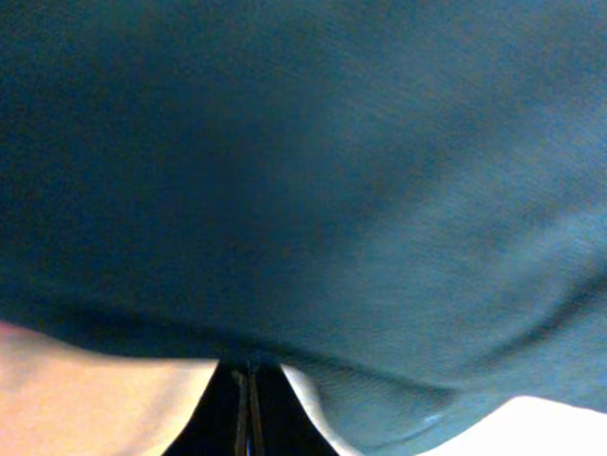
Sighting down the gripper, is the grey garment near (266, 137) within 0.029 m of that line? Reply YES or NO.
NO.
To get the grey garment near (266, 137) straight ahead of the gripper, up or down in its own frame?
Up.
